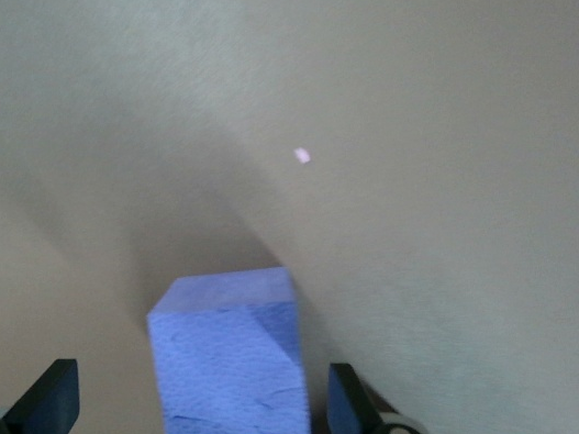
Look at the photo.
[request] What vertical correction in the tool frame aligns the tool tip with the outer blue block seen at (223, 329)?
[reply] 2.0 cm up
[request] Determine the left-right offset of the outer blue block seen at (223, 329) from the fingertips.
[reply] 0.7 cm right
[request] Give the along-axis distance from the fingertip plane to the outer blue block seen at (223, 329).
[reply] About 0.5 cm
